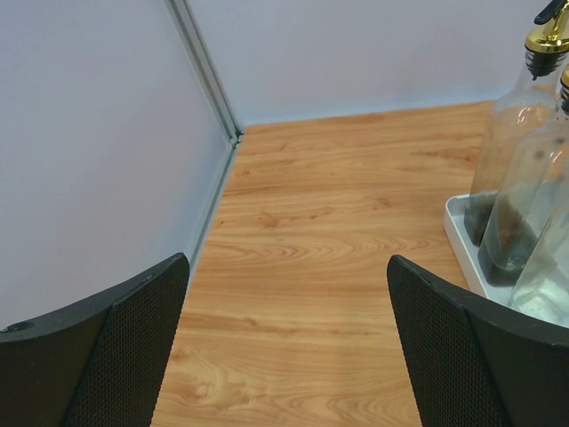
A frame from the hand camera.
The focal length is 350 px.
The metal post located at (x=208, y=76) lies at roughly 69.6 centimetres from the camera.
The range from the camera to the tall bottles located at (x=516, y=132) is 32.3 centimetres.
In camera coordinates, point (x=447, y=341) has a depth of 9.3 centimetres.
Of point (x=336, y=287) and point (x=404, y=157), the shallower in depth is point (x=336, y=287).
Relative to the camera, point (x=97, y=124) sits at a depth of 43.8 centimetres.
